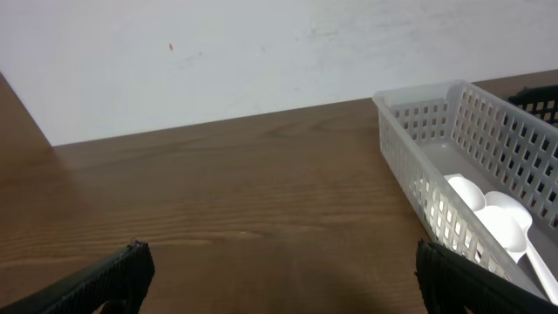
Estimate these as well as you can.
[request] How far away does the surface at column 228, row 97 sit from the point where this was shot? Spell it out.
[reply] twenty-three inches
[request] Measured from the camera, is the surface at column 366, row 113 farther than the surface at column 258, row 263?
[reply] yep
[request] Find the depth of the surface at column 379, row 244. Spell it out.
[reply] eleven inches
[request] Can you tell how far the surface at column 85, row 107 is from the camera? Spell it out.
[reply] twenty-four inches
